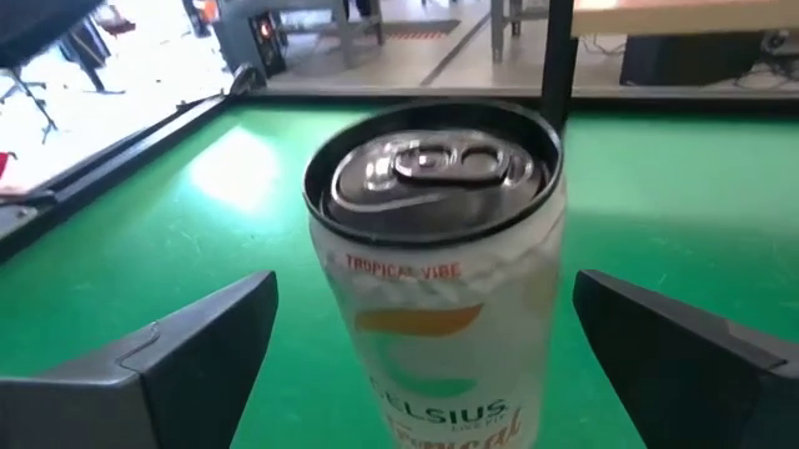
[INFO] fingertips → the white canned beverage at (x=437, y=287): 2.9 centimetres
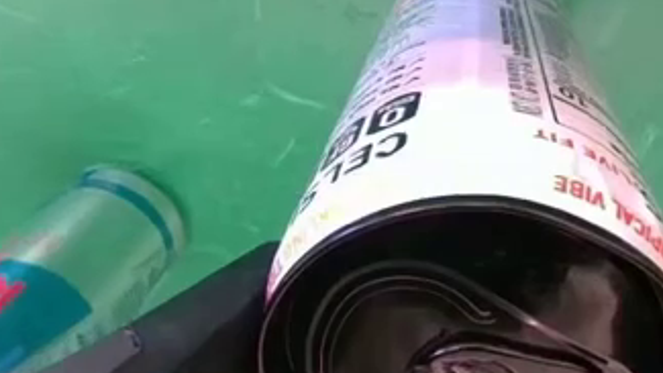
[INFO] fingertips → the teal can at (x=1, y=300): 16.3 centimetres
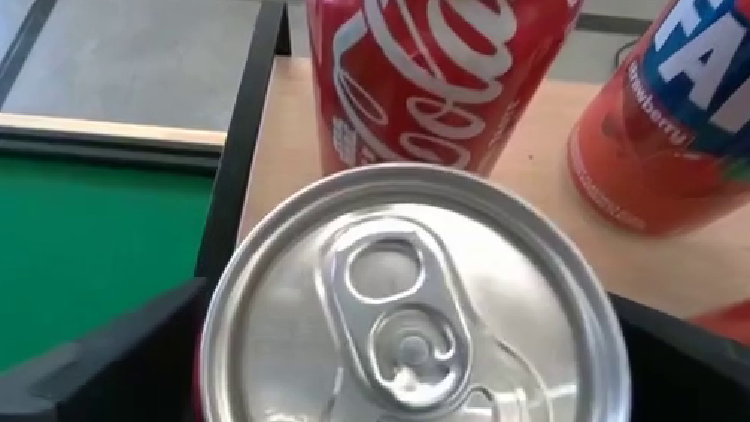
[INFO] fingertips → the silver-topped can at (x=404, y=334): 3.4 centimetres
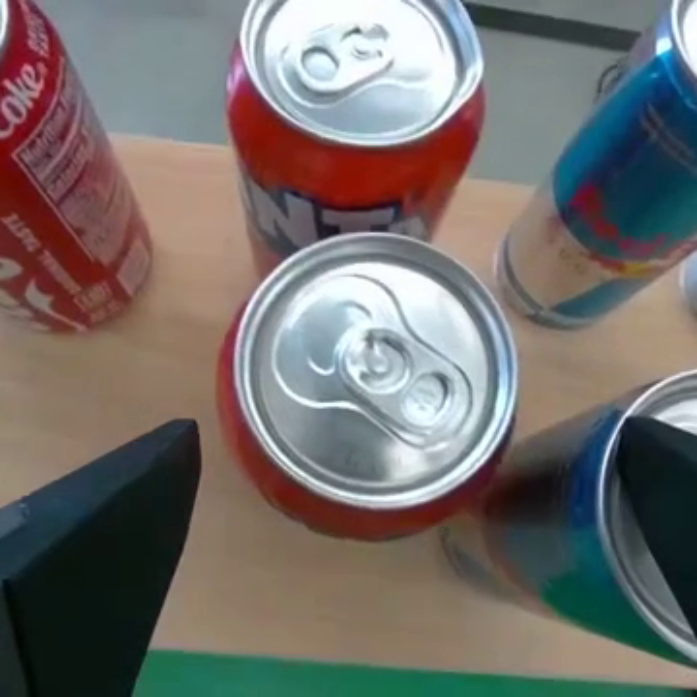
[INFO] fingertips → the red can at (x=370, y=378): 1.9 centimetres
